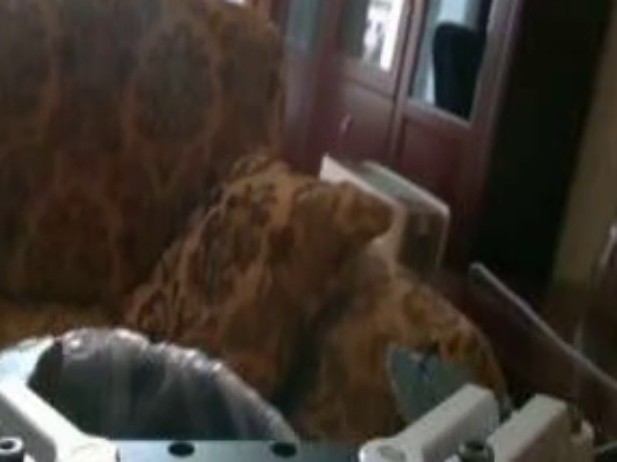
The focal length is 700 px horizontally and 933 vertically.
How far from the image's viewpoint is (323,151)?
317.7 centimetres

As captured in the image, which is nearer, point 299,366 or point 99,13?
point 299,366

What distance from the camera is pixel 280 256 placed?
127.8 cm

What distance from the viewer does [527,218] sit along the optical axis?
2.602m

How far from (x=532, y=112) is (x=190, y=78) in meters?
1.383

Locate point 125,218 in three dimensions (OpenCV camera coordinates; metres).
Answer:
(-0.393, -0.021, 1.473)

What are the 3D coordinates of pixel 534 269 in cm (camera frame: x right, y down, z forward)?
(78.0, 9.0, 268.5)

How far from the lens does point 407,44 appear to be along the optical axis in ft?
9.079

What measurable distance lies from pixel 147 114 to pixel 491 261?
4.798 feet

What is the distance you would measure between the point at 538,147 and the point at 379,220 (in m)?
1.414

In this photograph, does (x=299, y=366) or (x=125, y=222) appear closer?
(x=299, y=366)

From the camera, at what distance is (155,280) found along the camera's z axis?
1.432 meters

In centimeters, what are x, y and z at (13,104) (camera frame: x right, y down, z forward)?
(-59.0, -19.0, 132.2)

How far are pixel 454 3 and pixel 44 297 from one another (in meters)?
1.789

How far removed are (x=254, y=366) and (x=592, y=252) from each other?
1.752 meters

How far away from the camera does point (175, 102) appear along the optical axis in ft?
4.978

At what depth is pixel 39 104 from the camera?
134.9cm

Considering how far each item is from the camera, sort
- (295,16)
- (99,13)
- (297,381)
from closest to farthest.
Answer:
(297,381) → (99,13) → (295,16)

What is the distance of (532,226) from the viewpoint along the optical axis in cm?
262.5

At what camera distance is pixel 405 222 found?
87.12 inches

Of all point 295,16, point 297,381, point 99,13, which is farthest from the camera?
point 295,16

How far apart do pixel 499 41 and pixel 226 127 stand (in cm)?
117.2

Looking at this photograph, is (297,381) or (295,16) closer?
(297,381)
